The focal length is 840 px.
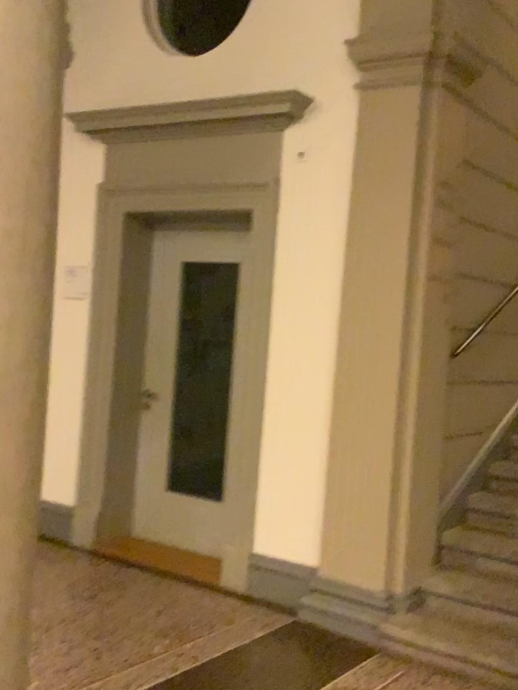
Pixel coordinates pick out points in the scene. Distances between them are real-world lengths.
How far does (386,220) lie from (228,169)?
1.14 m

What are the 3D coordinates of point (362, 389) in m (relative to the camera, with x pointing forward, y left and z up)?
(4.30, -0.53, -0.23)

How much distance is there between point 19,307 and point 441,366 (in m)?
2.66

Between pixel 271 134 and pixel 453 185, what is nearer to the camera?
pixel 453 185

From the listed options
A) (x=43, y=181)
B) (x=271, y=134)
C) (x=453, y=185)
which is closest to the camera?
(x=43, y=181)

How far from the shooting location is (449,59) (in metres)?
4.12

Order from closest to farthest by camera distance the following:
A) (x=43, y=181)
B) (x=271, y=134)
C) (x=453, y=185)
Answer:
(x=43, y=181), (x=453, y=185), (x=271, y=134)

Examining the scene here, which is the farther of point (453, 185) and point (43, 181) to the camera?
point (453, 185)

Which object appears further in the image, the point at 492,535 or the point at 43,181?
the point at 492,535

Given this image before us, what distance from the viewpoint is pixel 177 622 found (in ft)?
13.3

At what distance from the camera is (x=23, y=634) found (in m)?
2.28

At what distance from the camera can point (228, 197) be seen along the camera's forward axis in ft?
16.1

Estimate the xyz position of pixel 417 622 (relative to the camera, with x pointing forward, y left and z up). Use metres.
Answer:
(4.00, -0.76, -1.32)

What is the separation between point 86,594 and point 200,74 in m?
2.97

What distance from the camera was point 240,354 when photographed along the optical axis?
16.1 feet

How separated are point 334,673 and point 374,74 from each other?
283cm

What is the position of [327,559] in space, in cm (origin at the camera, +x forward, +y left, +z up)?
(446, -36, -114)

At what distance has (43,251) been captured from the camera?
7.27 ft

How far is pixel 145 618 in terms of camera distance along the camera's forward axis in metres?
4.10

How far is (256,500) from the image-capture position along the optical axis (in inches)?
186

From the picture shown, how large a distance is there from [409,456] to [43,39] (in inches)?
108

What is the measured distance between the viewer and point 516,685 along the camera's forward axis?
11.6 ft

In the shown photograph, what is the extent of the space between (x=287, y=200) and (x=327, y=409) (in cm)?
116
